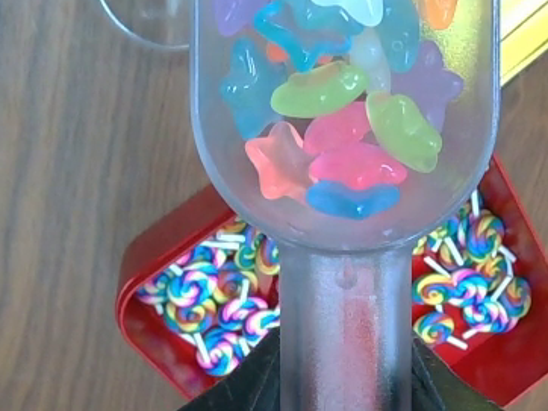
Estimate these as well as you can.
the point at 312,346 z distance from camera (cm) = 11.0
Distance (the point at 71,123, the point at 76,146) (cm) = 1.0
estimated 3D distance, the point at 420,38 to the point at 312,346 (cm) = 5.8
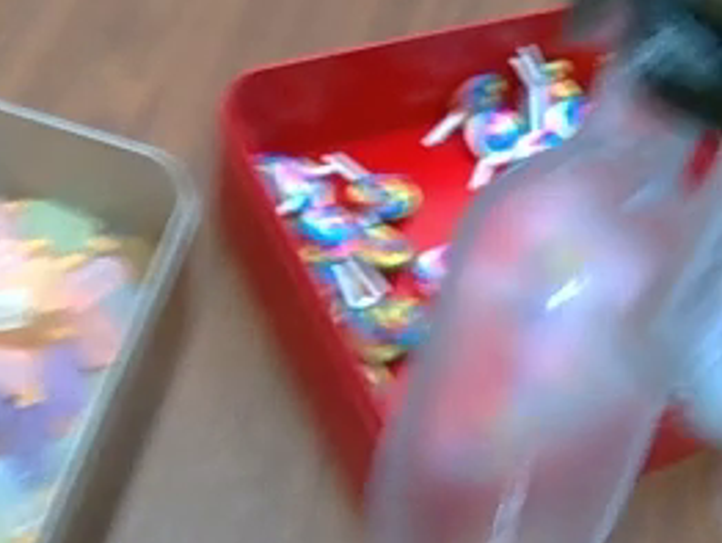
the point at 119,442 z distance from camera (cm) = 36.8
Distance (the point at 665,56, the point at 119,442) (cm) = 25.2
estimated 3D distance, the point at 312,6 to the point at 136,232 (cm) = 16.5
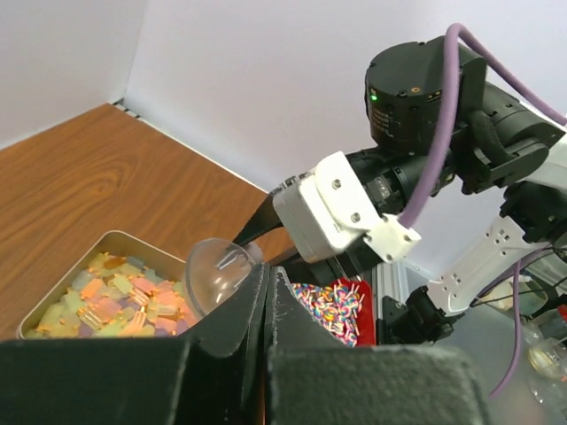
the point at 98,82 z distance from camera (cm) = 71.3
Distance (the point at 98,82, the point at 244,320) (cm) = 80.0
estimated 3D distance, the point at 444,229 to the point at 89,229 (cm) = 78.7
